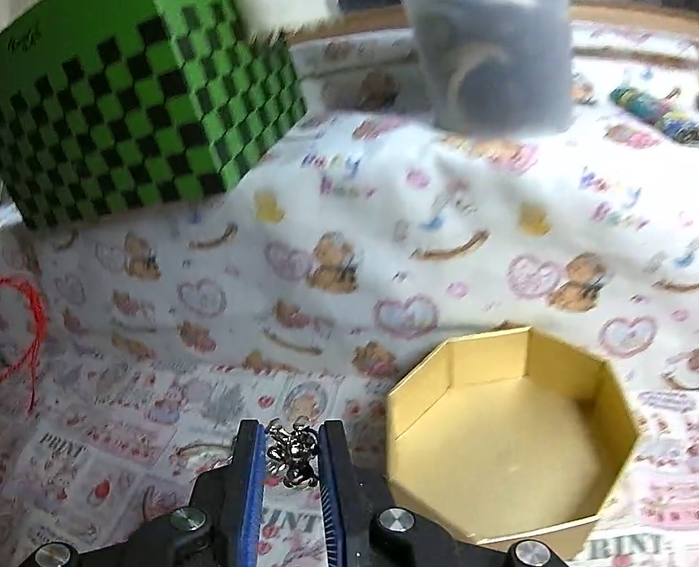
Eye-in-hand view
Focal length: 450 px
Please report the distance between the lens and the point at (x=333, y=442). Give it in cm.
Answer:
10.4 cm
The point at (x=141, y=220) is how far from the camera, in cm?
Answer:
24.9 cm
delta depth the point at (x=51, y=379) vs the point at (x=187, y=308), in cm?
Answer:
4.6 cm
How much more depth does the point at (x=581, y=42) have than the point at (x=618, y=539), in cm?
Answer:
7.4 cm
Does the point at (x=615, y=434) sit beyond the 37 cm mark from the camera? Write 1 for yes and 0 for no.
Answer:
0
